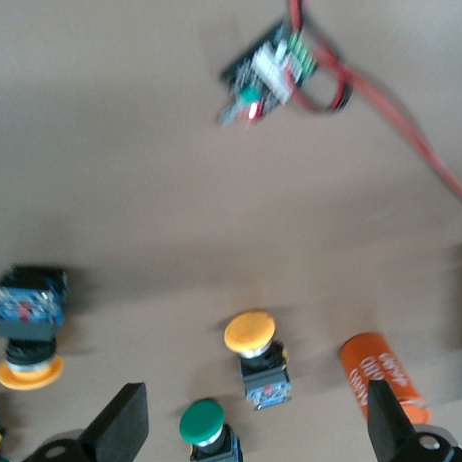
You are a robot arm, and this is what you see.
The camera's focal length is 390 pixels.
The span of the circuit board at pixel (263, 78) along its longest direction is 0.065 m.
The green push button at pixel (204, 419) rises 0.034 m from the table.
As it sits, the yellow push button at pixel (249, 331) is 0.032 m tall.
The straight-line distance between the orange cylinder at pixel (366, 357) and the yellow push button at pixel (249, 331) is 0.100 m.
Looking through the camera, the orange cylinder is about 0.315 m away.
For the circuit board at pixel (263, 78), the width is 0.036 m.
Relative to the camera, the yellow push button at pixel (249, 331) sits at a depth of 0.291 m.
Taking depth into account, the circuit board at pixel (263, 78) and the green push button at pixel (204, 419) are 0.268 m apart.
